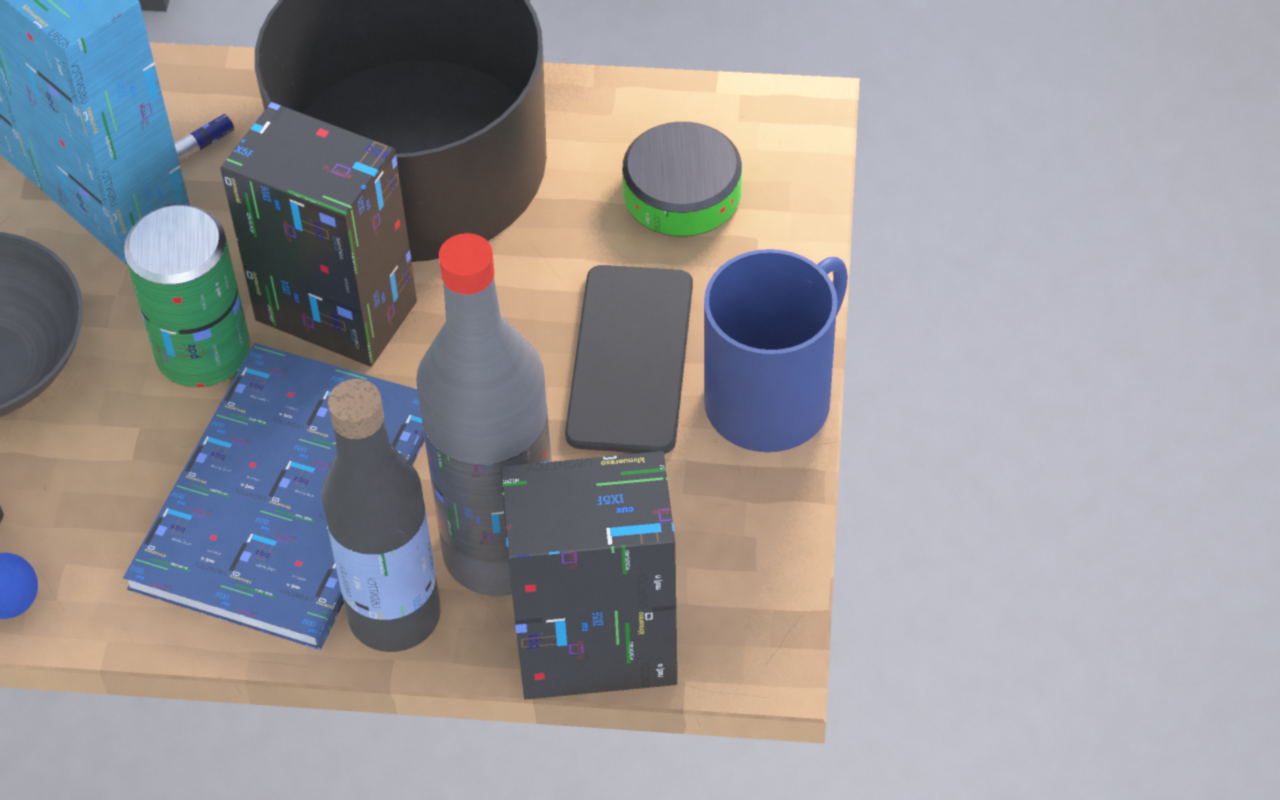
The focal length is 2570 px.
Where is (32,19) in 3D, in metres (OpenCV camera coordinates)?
(-0.391, -0.245, 1.655)

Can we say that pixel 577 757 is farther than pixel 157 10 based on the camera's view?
No

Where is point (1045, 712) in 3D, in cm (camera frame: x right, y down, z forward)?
(40.8, 31.4, 258.3)

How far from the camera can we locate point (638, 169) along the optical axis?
1814mm

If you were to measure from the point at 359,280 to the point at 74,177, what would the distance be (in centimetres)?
24.2

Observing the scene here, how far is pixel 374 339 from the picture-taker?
1746 millimetres

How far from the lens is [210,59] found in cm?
193.2

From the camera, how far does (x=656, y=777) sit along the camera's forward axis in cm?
254.9

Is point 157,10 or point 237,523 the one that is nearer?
point 237,523

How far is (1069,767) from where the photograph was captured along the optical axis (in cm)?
254.6

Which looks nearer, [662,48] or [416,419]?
[416,419]

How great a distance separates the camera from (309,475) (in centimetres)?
169.0

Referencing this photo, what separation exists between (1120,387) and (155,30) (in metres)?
1.256

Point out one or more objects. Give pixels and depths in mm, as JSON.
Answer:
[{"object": "bottle", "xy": [478, 415], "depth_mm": 1495}]

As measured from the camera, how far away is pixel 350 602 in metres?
1.596

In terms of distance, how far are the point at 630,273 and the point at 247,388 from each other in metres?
0.277

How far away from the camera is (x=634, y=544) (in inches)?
58.02

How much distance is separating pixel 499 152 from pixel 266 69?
0.183 m
